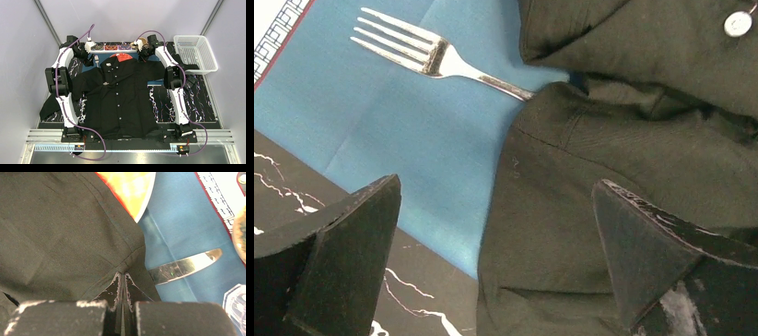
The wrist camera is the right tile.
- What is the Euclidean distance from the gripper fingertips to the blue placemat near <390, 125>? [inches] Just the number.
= 4.6
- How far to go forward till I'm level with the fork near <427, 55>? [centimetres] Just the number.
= 10.7
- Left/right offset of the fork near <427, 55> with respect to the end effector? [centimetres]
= 4.7 to the left
